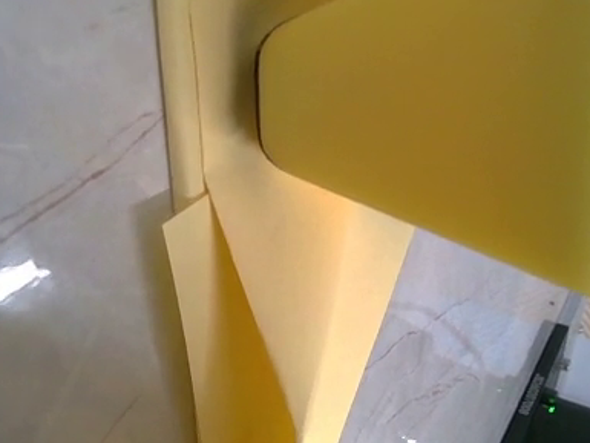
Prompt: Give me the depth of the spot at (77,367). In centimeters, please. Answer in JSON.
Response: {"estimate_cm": 6.0}

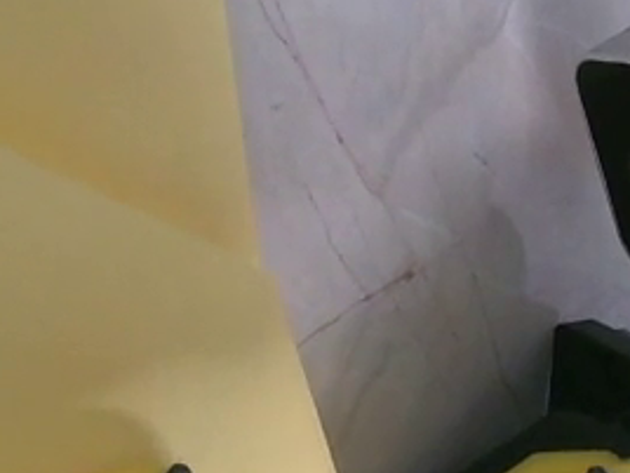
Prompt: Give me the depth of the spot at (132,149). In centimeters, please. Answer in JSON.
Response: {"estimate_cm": 9.9}

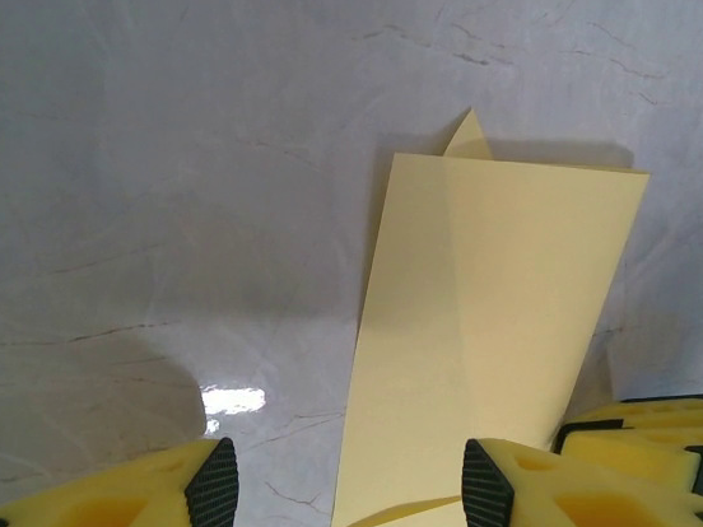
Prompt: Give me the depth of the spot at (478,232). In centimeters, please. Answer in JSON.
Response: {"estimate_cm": 12.3}

